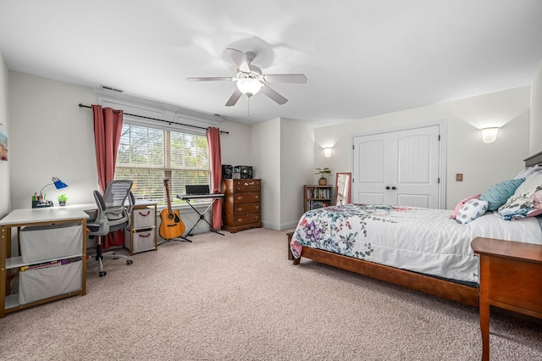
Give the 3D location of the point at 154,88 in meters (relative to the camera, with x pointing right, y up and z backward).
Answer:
(-1.70, 1.34, -3.35)

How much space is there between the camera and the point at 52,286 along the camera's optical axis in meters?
2.01

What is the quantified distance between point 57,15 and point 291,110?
3.34 m

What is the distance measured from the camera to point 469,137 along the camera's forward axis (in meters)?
3.62

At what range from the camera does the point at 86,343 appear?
1501mm

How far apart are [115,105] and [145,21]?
2181mm

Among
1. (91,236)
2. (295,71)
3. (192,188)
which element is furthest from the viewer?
(192,188)

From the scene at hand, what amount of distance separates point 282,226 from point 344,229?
2.52 m

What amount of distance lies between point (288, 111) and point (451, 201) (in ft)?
10.6

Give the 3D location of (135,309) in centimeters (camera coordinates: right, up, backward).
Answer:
(-112, -107, -190)

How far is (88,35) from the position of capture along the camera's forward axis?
2096mm

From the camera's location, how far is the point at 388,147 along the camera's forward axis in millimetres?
4508

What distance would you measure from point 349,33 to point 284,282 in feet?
8.14

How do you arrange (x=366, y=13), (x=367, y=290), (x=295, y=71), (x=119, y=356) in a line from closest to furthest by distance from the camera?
(x=119, y=356), (x=366, y=13), (x=367, y=290), (x=295, y=71)

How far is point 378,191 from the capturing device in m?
4.64

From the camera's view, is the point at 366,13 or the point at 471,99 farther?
the point at 471,99

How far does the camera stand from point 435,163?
156 inches

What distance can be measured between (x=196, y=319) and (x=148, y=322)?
0.35 metres

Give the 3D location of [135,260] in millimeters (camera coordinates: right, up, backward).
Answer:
(-1830, -1084, -3100)

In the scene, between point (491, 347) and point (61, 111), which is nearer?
point (491, 347)

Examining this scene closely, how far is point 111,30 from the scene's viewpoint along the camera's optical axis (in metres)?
2.03

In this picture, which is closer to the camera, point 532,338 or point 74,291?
point 532,338

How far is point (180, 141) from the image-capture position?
4.43 metres
